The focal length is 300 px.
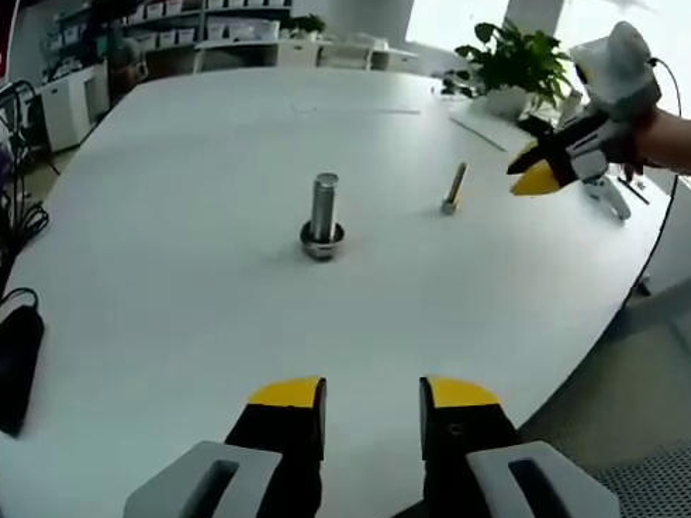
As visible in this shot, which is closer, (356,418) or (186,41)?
(356,418)

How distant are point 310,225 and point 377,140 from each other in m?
0.28

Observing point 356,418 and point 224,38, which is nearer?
point 356,418

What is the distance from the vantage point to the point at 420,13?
128.51 inches

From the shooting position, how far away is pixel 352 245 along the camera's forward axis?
0.26m

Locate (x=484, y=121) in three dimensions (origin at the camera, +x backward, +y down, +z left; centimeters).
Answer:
(-70.0, -38.0, -38.3)

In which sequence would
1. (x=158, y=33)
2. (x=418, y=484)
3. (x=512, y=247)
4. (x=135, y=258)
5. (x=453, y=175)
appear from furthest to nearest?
(x=158, y=33)
(x=453, y=175)
(x=512, y=247)
(x=135, y=258)
(x=418, y=484)

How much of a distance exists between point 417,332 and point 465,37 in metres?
4.77

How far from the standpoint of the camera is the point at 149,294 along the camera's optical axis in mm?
196

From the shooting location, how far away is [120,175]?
12.18 inches

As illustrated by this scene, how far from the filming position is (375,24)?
3.65 metres

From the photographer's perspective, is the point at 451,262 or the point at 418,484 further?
the point at 451,262

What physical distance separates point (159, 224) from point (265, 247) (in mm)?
118

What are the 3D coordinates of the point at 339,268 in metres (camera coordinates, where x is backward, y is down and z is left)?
(-0.243, 0.007, 0.005)

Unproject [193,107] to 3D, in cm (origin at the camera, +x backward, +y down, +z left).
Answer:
(-51.0, -31.1, 32.6)

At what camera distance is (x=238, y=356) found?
0.18 metres

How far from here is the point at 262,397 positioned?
0.09 meters

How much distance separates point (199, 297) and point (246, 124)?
0.36 metres

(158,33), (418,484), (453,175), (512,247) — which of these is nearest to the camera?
(418,484)

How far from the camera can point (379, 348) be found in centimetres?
19.4

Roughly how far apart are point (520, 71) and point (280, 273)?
972 millimetres

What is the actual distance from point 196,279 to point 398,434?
18.2 centimetres

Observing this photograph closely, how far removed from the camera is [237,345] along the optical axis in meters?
0.18
